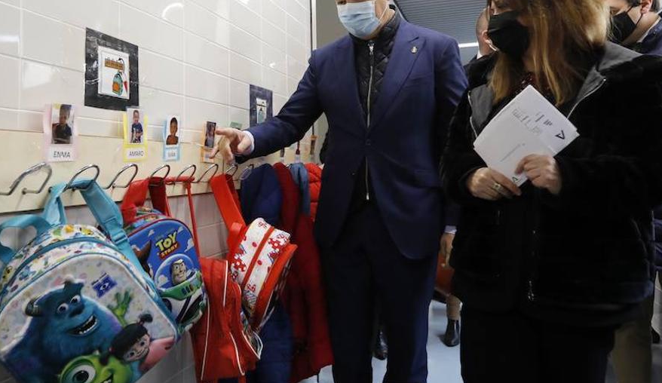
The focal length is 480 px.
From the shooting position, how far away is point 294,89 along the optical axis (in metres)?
2.32

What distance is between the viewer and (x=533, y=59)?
1.11 meters

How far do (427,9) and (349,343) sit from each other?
561cm

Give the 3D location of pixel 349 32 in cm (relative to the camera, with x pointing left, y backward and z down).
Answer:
(-6, -165, -55)

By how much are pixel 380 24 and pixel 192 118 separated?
69cm

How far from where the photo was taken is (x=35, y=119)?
0.90 meters

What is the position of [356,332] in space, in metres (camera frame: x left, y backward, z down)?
(-0.08, -1.57, 0.46)

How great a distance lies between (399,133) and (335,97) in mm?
259

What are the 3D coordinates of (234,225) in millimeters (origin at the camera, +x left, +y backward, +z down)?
(293, -1405, 100)

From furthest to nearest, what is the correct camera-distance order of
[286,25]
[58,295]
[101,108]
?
[286,25]
[101,108]
[58,295]

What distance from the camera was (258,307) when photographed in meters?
1.30

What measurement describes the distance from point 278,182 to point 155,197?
0.55 metres

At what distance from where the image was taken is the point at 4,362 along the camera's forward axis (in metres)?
0.71

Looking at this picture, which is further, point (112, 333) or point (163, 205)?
point (163, 205)

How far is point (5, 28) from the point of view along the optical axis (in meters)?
0.85

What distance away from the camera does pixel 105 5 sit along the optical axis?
3.55 feet

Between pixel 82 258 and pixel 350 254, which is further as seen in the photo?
pixel 350 254

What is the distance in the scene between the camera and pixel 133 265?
85cm

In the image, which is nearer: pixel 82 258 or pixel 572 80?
pixel 82 258

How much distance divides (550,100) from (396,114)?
0.51 m

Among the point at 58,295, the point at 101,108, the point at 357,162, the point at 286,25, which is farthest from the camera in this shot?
the point at 286,25

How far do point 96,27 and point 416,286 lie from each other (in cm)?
113

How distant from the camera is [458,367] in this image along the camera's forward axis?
268 cm
